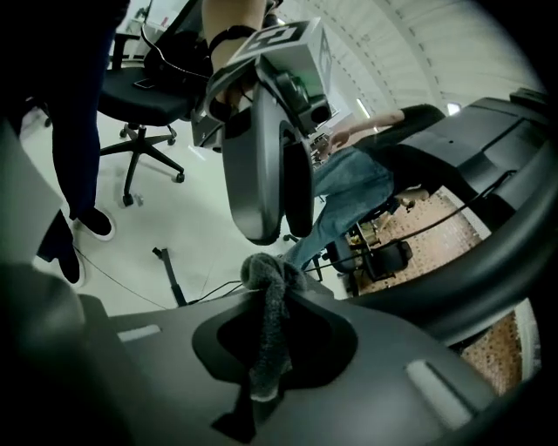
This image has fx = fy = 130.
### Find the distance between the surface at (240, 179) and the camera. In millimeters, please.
64 millimeters.

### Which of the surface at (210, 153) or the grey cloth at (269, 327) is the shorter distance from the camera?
The grey cloth at (269, 327).

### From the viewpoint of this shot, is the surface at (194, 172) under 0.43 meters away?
No.

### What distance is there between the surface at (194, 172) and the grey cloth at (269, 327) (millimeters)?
1114 millimeters.

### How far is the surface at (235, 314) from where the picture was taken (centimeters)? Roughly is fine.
6 centimeters.

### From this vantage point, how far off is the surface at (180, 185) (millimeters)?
739 millimeters.

